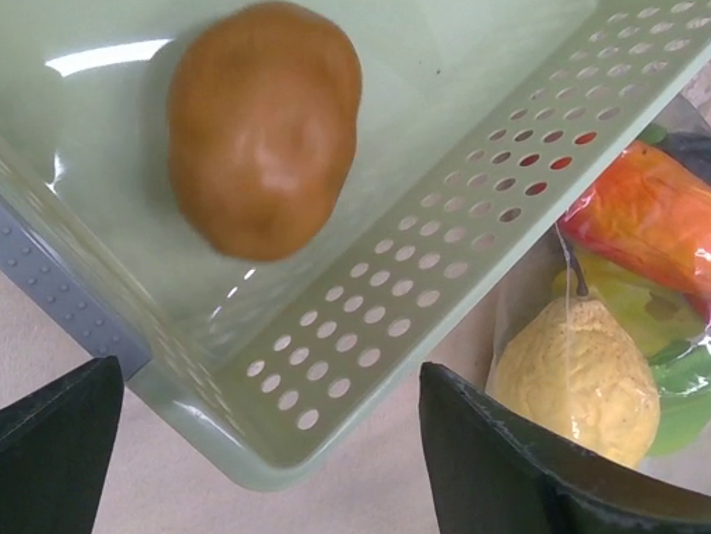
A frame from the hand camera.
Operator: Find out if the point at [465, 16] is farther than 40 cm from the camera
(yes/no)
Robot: No
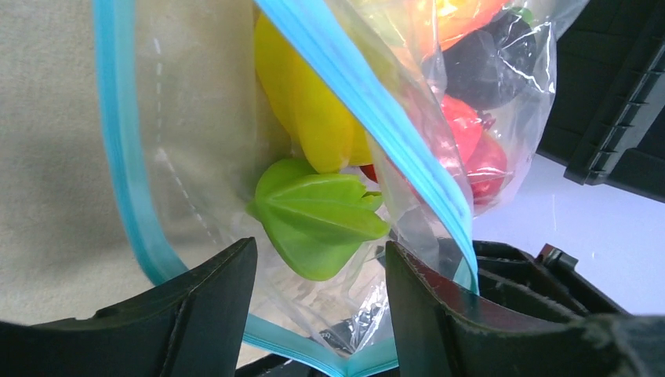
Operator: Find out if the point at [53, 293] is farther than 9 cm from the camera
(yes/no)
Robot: Yes
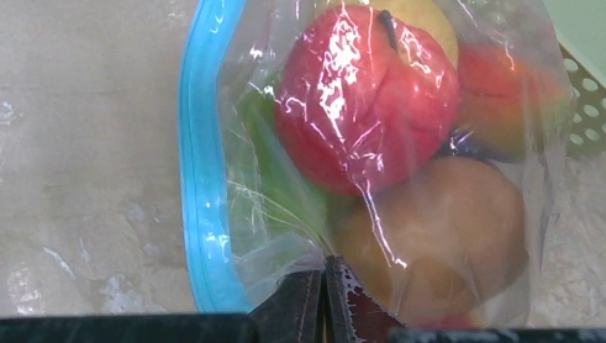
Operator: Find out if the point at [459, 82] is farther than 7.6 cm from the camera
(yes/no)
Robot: Yes
